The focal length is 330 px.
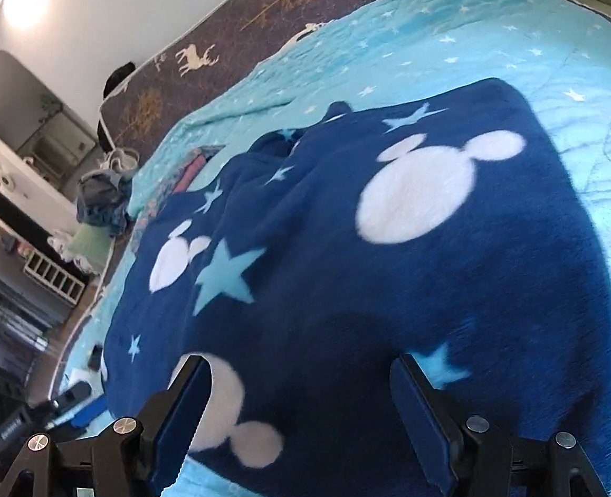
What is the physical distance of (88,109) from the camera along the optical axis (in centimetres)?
151.5

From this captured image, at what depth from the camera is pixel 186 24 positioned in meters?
1.180

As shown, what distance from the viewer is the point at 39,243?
2.921 m

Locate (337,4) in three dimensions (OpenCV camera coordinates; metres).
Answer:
(0.103, -0.777, 0.812)

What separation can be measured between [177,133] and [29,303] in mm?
3774

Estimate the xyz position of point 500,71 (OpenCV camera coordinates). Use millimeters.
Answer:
(226, -212, 287)

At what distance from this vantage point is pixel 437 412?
0.072m

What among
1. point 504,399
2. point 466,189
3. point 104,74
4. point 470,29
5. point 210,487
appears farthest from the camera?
point 104,74

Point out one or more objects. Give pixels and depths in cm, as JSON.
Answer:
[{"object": "navy fleece garment", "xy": [404, 285], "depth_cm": 11.9}]

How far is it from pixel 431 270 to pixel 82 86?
2.124 meters

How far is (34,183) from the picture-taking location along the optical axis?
2.221 metres

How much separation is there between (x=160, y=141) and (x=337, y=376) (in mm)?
1443

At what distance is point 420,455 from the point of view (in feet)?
0.237

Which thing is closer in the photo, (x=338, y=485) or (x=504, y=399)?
(x=504, y=399)

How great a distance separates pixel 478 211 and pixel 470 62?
346 mm

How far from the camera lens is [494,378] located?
0.086 metres

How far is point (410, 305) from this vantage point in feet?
0.373

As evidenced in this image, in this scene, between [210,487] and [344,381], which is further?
[210,487]
